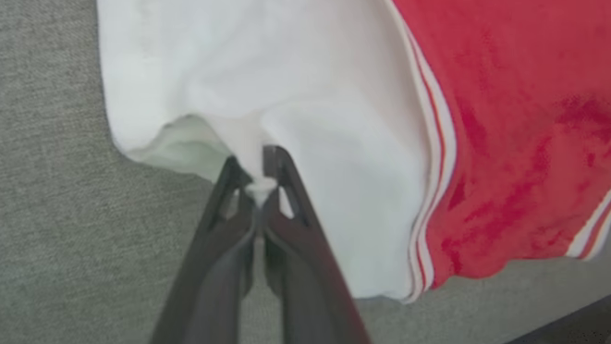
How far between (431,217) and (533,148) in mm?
53

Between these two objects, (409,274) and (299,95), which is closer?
(299,95)

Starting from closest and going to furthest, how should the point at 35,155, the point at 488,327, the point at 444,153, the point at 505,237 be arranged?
the point at 35,155, the point at 444,153, the point at 505,237, the point at 488,327

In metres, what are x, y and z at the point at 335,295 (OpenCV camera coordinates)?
(0.004, 0.018, 0.071)

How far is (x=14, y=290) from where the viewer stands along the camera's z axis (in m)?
0.126

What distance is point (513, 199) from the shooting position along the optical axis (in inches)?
7.17

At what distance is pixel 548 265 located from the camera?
209 millimetres

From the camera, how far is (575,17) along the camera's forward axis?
18.7 centimetres

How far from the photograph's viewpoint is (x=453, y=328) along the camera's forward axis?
197 millimetres

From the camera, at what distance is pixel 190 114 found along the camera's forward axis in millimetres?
129

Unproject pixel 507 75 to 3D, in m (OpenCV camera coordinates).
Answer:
(0.072, -0.036, 0.172)

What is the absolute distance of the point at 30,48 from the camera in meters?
0.120

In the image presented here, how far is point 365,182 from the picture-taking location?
144mm

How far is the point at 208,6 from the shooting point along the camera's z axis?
0.134 m

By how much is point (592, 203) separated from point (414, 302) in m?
0.082

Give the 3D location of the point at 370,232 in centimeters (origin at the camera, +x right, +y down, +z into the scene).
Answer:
(2.0, 1.9, 15.1)

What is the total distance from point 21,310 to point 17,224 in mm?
26

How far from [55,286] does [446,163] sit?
0.128 m

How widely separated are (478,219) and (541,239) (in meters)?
0.028

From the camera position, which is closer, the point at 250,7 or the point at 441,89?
the point at 250,7

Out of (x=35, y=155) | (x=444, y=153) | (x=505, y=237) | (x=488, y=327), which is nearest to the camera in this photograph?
(x=35, y=155)

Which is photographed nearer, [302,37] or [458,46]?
[302,37]

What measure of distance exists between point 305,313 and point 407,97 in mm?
97
